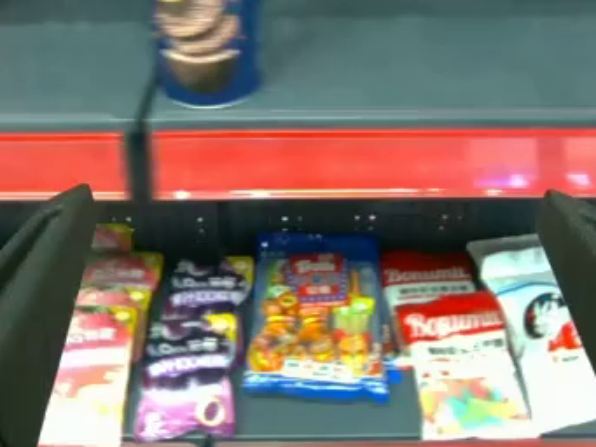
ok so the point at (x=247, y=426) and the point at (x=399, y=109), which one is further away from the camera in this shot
The point at (x=247, y=426).
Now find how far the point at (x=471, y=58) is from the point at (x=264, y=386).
Approx. 415 mm.
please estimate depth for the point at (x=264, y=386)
Approx. 639 mm.
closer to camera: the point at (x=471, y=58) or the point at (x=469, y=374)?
The point at (x=471, y=58).
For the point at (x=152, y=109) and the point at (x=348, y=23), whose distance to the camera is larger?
The point at (x=348, y=23).
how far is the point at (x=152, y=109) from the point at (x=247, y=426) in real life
Approx. 408 mm.
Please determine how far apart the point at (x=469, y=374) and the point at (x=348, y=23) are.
Approx. 419 mm.
